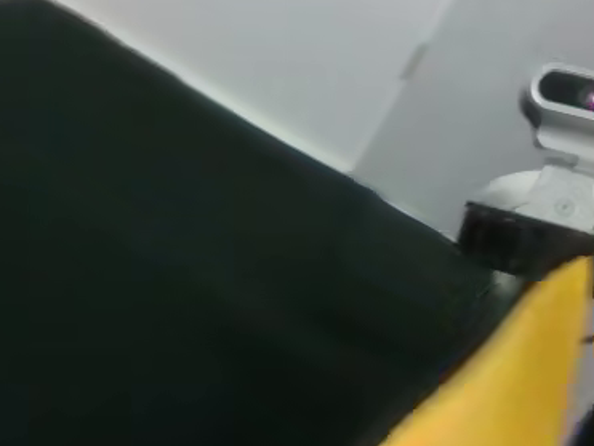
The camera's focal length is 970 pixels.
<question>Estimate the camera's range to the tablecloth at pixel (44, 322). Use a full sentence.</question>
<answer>From the viewpoint of this photo, the tablecloth at pixel (44, 322) is 61.4 centimetres away.</answer>
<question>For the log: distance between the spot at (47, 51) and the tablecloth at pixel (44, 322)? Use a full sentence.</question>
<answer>As the crow flies, the spot at (47, 51) to the tablecloth at pixel (44, 322) is 40.2 centimetres.</answer>
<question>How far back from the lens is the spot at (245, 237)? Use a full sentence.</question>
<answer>The spot at (245, 237) has a depth from the camera of 82.1 centimetres.</answer>
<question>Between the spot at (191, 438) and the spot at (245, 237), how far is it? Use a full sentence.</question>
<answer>The Euclidean distance from the spot at (245, 237) to the spot at (191, 438) measures 26.2 centimetres.</answer>
